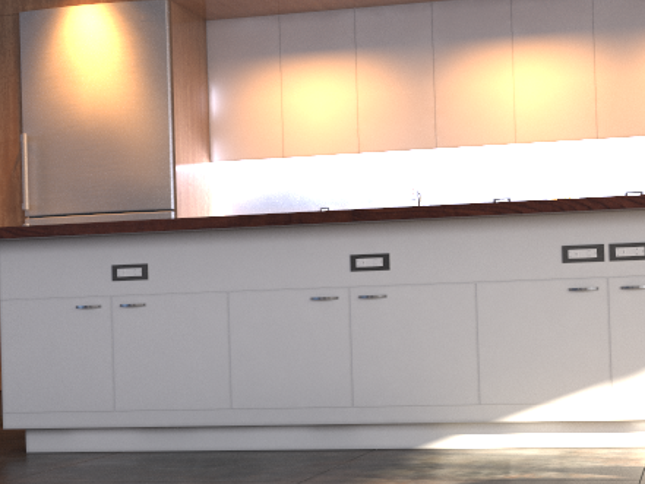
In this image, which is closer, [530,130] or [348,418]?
[348,418]

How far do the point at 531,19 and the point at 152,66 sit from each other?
2.26 m

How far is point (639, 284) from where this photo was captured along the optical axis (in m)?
4.88

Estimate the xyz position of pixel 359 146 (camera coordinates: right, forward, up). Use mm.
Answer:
(228, 7999, 583)

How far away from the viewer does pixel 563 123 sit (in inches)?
301

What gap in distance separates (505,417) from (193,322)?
4.43 ft

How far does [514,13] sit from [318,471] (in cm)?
406

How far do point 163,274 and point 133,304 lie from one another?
177mm

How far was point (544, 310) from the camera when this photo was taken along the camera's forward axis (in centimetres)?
498

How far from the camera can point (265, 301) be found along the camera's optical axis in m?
5.32

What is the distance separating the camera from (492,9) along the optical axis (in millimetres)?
7798

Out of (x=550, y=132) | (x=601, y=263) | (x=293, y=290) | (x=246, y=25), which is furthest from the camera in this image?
(x=246, y=25)

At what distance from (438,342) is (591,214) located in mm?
786

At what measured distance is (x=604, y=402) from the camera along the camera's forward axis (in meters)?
4.90

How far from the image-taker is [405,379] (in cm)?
513

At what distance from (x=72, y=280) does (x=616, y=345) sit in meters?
2.29

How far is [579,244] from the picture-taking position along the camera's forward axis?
4.96 metres

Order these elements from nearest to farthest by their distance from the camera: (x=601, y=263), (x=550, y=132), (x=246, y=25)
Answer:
(x=601, y=263)
(x=550, y=132)
(x=246, y=25)

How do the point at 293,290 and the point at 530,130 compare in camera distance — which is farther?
the point at 530,130

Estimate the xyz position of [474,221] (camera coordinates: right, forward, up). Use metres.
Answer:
(0.60, 5.08, 0.08)

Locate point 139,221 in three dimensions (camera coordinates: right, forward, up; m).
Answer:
(-0.74, 5.36, 0.08)

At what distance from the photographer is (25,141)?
793cm
